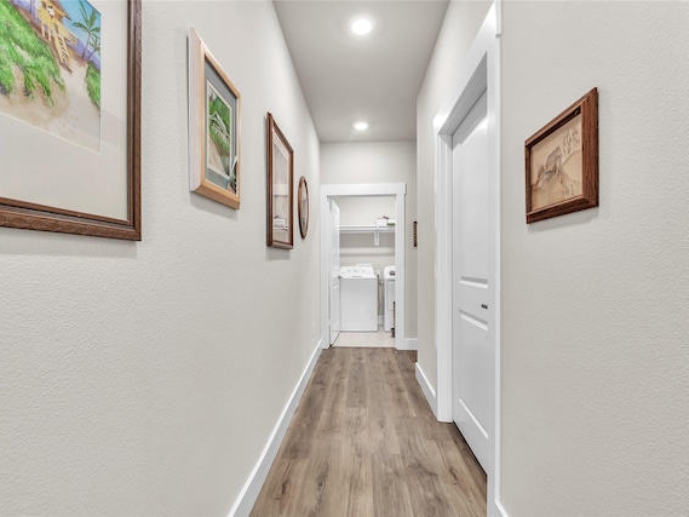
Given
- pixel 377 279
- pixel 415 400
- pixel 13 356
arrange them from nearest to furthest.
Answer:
pixel 13 356 < pixel 415 400 < pixel 377 279

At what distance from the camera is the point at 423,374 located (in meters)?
3.04

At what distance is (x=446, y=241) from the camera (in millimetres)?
2440

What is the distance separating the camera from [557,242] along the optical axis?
3.40ft

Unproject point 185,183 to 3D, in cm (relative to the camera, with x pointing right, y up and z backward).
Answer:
(-46, 22, -105)

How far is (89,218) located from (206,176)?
512 millimetres

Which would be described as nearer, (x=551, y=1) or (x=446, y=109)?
(x=551, y=1)

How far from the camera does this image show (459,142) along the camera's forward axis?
2282 millimetres

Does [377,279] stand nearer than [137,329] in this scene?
No

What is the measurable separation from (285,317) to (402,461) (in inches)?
42.1

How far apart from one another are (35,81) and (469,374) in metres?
2.13

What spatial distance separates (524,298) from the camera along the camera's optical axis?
1.22m

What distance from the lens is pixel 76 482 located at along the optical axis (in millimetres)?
643

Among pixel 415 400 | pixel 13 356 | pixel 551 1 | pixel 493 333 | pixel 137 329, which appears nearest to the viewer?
pixel 13 356

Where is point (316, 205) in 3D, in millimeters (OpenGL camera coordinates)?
(-313, 596, -4059)

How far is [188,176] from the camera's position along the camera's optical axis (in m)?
1.06

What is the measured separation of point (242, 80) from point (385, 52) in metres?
1.52

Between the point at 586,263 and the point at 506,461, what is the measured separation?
0.88m

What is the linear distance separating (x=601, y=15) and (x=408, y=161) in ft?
12.4

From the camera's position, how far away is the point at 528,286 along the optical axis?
1.20 metres

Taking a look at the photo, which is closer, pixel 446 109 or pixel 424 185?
pixel 446 109

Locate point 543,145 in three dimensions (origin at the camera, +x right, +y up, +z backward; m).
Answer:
(0.60, 0.34, -1.10)

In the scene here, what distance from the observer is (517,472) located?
127 cm
